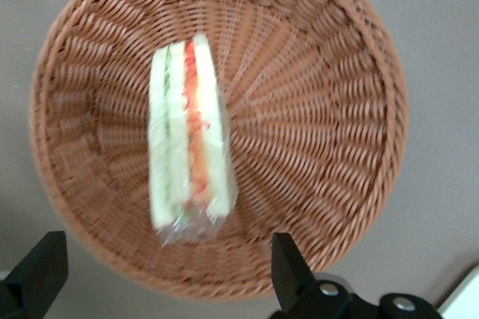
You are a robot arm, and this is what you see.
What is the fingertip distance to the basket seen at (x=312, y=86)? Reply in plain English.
Roughly 197 millimeters.
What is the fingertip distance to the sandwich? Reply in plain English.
Roughly 77 millimeters.
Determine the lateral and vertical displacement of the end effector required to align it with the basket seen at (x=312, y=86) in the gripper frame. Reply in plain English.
It's 112 millimeters to the right and 63 millimeters up in the gripper's frame.
